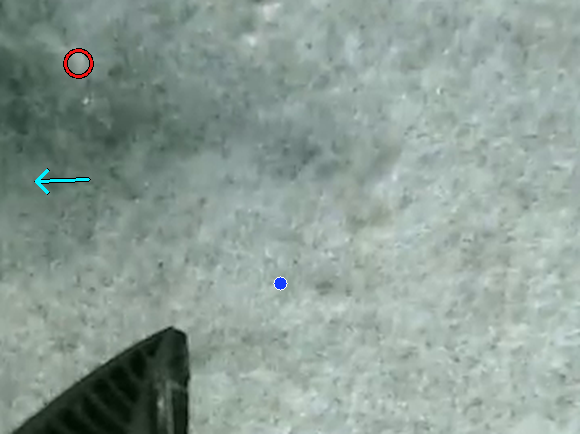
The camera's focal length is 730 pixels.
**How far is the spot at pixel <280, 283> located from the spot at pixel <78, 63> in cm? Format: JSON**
{"estimate_cm": 7.1}

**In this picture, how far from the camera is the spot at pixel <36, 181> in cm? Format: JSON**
{"estimate_cm": 17.1}

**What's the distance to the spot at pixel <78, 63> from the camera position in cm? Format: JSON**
{"estimate_cm": 16.9}

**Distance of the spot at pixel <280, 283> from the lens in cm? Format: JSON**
{"estimate_cm": 17.9}

